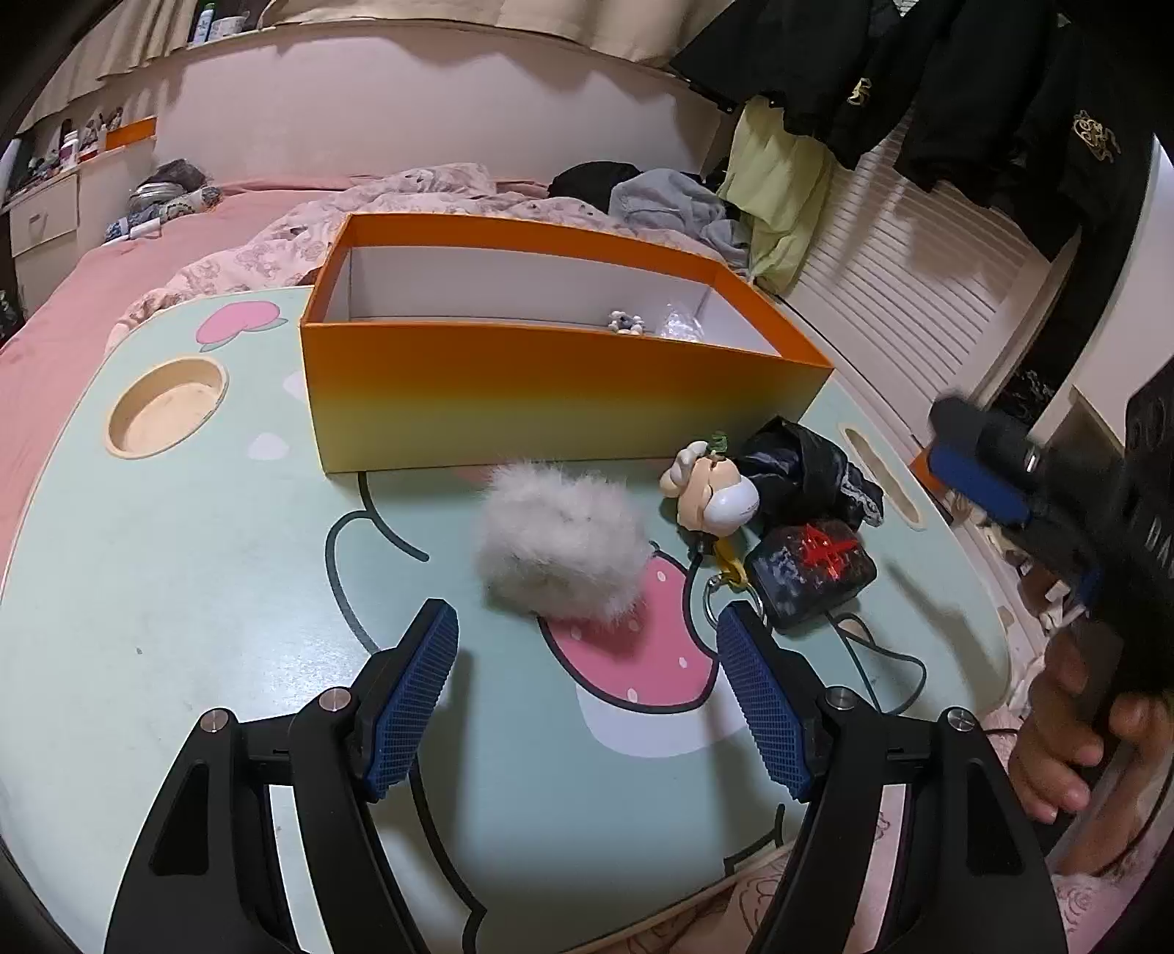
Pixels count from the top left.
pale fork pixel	No pale fork in view.
